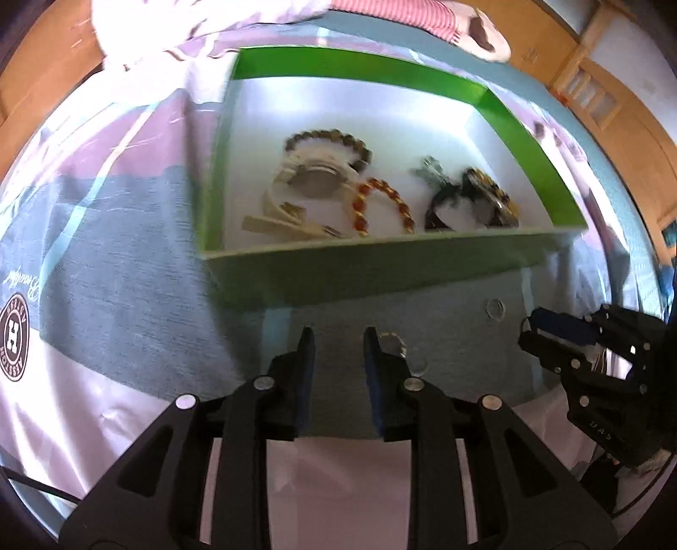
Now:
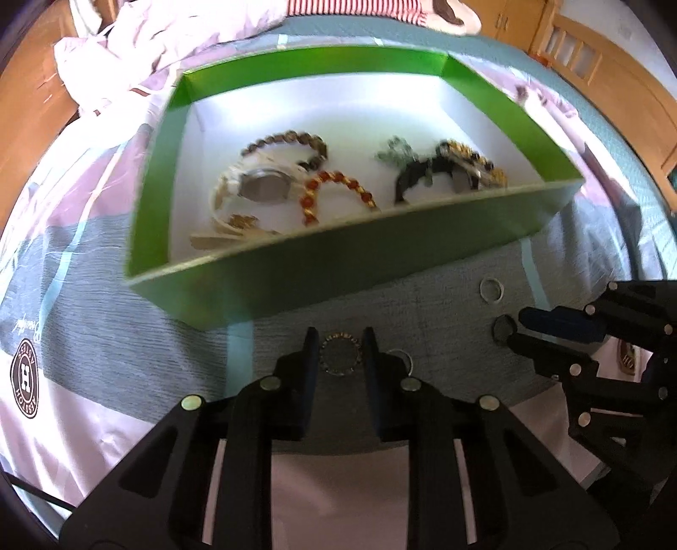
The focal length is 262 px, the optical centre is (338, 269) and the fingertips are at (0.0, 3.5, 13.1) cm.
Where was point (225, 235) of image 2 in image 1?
[280, 221]
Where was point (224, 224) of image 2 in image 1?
[282, 211]
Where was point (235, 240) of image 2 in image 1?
[291, 229]
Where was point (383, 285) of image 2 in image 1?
[409, 292]
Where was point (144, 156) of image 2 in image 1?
[180, 122]
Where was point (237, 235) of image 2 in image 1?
[293, 224]
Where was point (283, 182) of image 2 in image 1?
[335, 180]
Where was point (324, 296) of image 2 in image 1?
[362, 294]
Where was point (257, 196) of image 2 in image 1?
[304, 187]
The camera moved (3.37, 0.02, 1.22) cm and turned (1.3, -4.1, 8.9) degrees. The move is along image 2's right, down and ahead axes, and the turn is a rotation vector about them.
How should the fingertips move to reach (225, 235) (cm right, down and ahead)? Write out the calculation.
In image 1: (280, 221)
Lens distortion: too large to triangulate
Estimated depth ≈ 12.2 cm
Right of the camera ≈ -5.7 cm
Down from the camera ≈ -1.8 cm
From the fingertips = (right, down, depth) - fingertips = (-5.7, -1.8, 12.2) - (0.0, 3.5, 13.1) = (-5.7, -5.3, -0.9) cm
Between the fingers? no
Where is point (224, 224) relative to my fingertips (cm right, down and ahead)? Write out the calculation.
In image 1: (282, 211)
Lens distortion: too large to triangulate
Estimated depth ≈ 12.5 cm
Right of the camera ≈ -5.9 cm
Down from the camera ≈ -2.3 cm
From the fingertips = (right, down, depth) - fingertips = (-5.9, -2.3, 12.5) - (0.0, 3.5, 13.1) = (-5.9, -5.8, -0.6) cm
Between the fingers? no
